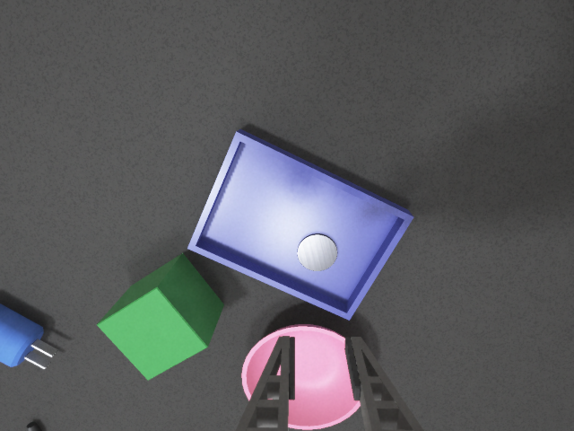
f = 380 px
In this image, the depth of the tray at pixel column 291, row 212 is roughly 23.0 centimeters.
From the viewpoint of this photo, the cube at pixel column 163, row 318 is 20.9 centimeters away.
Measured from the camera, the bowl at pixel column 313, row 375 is 26.7 centimeters away.
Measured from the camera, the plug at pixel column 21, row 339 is 24.9 centimeters away.
